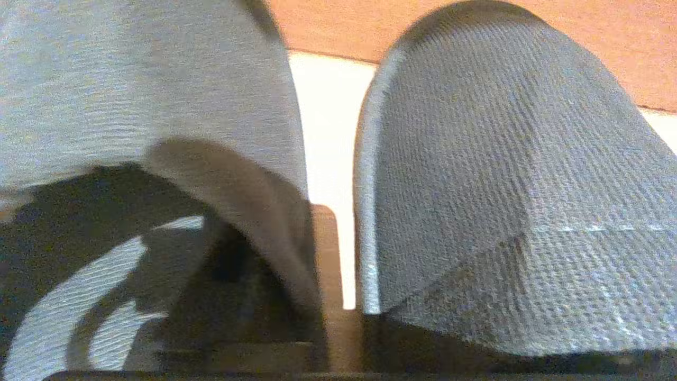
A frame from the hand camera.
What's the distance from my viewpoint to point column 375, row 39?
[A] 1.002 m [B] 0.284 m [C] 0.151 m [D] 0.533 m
[C]
